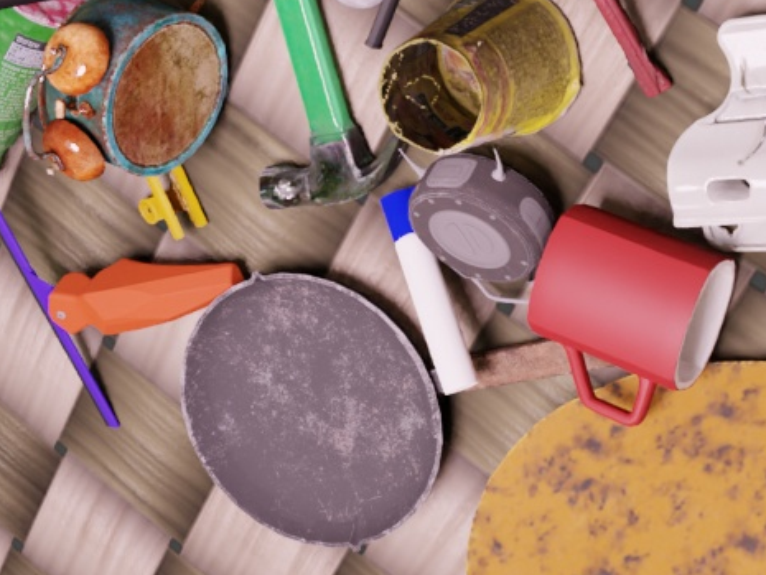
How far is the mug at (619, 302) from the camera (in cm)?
90.5
